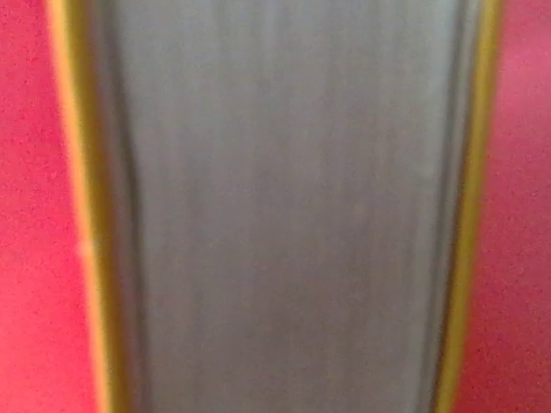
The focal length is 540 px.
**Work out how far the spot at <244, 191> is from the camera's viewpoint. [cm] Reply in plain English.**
4.9 cm from the camera.

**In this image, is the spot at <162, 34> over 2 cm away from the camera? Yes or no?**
Yes.

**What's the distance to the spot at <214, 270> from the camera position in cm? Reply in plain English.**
Maybe 5.0 cm.

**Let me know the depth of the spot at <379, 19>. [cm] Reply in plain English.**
The depth is 4.8 cm.

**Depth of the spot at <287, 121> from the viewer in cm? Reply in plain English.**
The camera is 4.8 cm from the spot at <287, 121>.

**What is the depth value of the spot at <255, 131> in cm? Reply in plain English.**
4.8 cm or so.

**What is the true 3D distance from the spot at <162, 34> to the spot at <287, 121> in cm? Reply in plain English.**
1.3 cm or so.

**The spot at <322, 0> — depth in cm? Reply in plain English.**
Its depth is about 4.7 cm.

